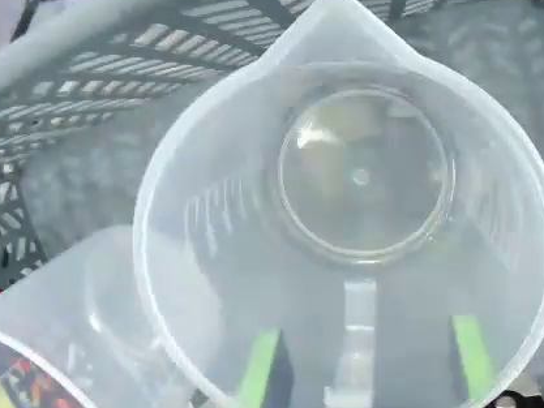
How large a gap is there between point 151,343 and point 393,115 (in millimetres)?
128

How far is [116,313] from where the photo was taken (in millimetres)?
155

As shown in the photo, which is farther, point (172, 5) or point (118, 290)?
point (118, 290)

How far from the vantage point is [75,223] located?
237 mm

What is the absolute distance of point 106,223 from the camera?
23.2 centimetres

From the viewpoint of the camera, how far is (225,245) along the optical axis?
0.14m

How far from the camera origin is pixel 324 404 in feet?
0.36

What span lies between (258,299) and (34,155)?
16.0 centimetres

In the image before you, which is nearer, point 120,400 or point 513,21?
point 120,400

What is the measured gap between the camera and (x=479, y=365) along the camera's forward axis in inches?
3.99

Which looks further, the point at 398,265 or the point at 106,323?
the point at 398,265

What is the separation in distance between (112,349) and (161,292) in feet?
0.17

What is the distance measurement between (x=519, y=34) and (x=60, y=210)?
238mm

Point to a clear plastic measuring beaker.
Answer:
(348, 211)

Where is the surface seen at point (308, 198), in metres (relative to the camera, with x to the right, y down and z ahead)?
(0.015, -0.002, 0.200)

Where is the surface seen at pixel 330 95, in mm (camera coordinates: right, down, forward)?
(23, -44, 189)

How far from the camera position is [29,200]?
0.788ft

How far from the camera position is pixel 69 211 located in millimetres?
236
